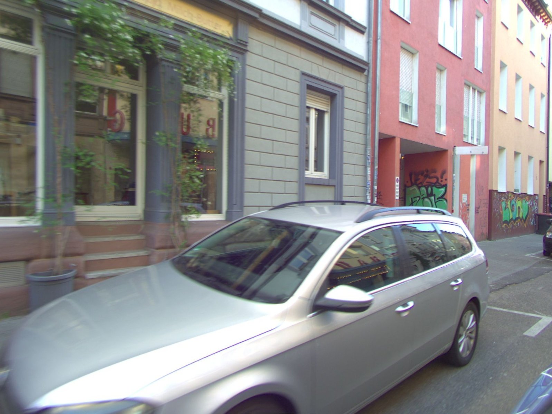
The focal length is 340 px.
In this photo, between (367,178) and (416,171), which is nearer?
(367,178)

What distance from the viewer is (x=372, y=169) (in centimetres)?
861

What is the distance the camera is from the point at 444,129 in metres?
11.2

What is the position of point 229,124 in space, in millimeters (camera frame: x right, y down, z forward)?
(-837, -1424, 6143)

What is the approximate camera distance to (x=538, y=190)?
56.6 ft

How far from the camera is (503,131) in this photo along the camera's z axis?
14.0m

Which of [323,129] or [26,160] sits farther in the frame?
[323,129]

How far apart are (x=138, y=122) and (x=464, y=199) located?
11.0m

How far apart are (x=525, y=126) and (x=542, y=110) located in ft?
12.2

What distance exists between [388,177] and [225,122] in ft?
17.4

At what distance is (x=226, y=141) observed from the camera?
6232 millimetres

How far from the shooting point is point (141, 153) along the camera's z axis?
573cm

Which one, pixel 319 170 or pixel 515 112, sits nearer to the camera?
pixel 319 170

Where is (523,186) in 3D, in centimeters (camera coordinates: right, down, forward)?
(1142, -92, 1578)

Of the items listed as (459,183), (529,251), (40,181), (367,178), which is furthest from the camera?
(459,183)

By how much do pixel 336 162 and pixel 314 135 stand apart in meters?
1.95

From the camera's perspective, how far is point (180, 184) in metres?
5.30

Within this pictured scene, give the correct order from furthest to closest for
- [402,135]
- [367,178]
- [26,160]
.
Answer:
[402,135]
[367,178]
[26,160]

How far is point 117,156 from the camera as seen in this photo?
4.80 metres

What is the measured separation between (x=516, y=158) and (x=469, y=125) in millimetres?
5332

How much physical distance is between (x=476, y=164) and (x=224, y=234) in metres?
12.7

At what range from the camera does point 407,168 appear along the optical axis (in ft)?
40.9

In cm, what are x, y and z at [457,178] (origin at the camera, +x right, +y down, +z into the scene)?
(638, -96, 1204)
